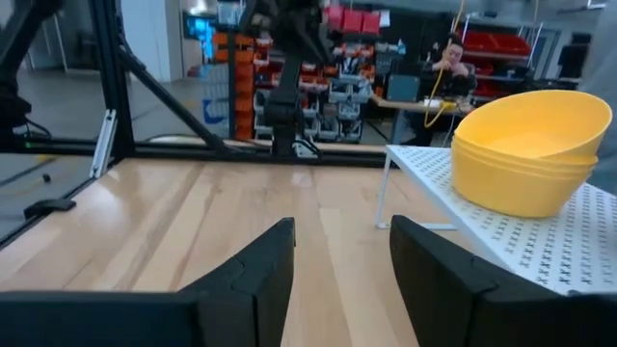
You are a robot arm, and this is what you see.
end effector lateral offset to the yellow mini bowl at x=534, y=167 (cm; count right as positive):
17
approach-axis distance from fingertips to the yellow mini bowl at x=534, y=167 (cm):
14
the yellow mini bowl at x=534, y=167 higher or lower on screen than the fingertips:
higher
